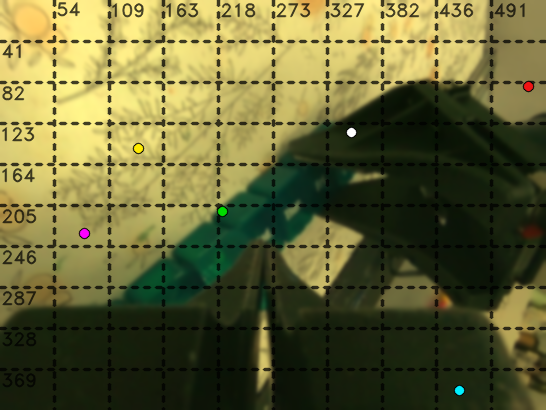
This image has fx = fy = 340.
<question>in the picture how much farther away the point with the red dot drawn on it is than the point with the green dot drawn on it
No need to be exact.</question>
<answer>around 355mm</answer>
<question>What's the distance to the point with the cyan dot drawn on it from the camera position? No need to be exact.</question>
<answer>around 29mm</answer>
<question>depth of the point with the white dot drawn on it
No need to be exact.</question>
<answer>around 192mm</answer>
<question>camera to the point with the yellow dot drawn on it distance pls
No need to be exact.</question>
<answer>around 143mm</answer>
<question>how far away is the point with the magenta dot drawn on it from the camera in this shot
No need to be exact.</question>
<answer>around 136mm</answer>
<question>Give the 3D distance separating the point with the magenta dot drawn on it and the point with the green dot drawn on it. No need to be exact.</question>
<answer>around 69mm</answer>
